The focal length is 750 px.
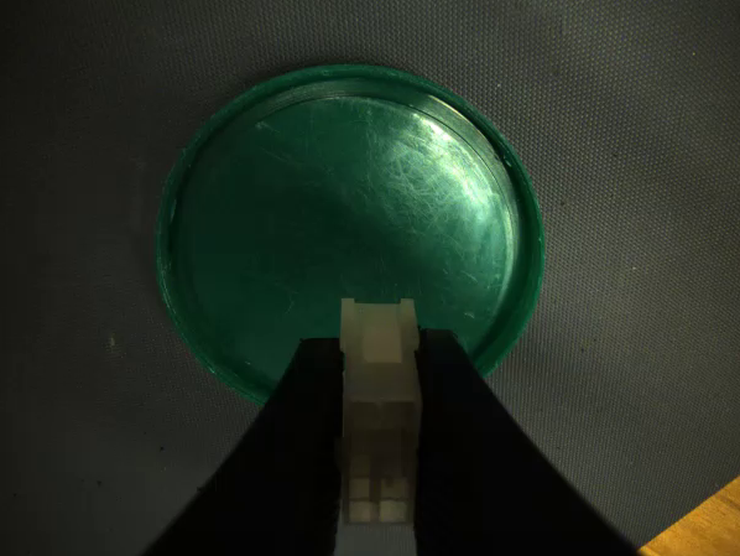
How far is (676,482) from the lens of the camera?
0.20 meters

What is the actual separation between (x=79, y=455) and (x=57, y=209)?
0.229ft

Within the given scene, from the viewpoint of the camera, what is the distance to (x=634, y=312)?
18.2 cm

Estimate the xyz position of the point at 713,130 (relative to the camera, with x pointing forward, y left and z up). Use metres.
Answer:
(0.171, -0.077, 0.033)

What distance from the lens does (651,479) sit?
205 millimetres

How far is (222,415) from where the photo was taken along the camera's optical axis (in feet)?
0.66

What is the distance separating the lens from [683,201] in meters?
0.18

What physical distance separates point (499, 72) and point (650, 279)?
0.202ft

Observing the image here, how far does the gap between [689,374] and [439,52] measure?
0.10 meters

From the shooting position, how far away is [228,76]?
16.5 centimetres

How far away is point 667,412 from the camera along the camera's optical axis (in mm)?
196

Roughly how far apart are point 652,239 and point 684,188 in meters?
0.01

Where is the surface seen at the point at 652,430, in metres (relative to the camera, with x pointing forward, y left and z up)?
(0.198, -0.074, -0.040)

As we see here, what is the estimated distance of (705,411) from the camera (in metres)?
0.20
